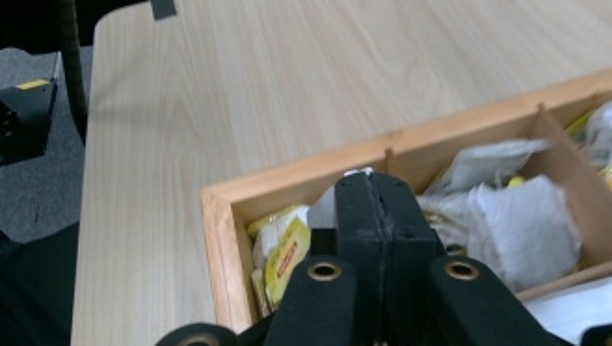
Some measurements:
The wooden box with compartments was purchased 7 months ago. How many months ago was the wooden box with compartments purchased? 7 months ago.
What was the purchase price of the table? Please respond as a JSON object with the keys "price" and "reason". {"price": null, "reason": "The purchase price cannot be determined from the photograph."}
Tell me if the wooden tea box at pixel (227,207) is nearer to the camera than 110 mm. Answer yes or no. no
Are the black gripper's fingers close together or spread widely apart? Close together.
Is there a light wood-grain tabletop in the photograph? Yes, there is.
